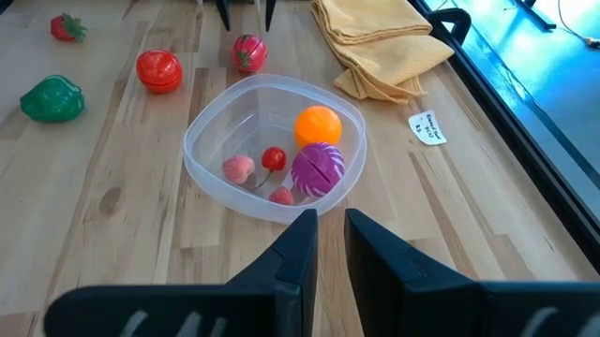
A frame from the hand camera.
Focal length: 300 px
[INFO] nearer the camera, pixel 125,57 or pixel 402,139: pixel 402,139
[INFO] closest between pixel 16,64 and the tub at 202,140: the tub at 202,140
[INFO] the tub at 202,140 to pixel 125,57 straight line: 22.0 centimeters
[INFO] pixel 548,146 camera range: 38.8 centimeters
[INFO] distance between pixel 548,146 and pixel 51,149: 60.2 centimeters
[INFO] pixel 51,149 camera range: 33.8 centimeters
